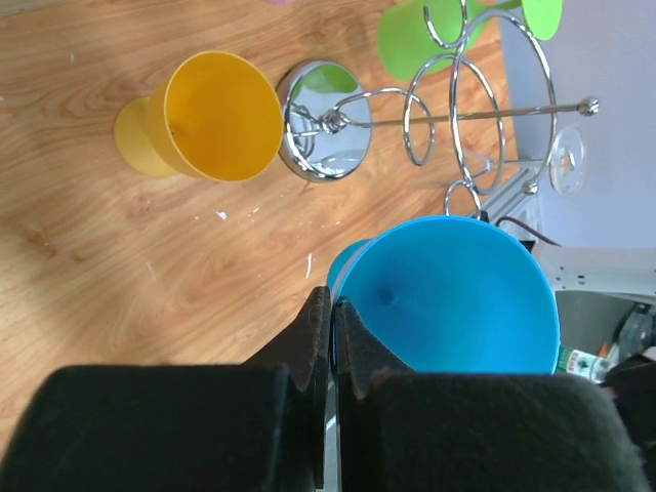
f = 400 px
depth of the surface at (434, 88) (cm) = 63.4
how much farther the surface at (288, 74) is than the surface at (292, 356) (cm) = 37.8
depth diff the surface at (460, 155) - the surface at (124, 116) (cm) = -5.8
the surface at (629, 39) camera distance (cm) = 64.1
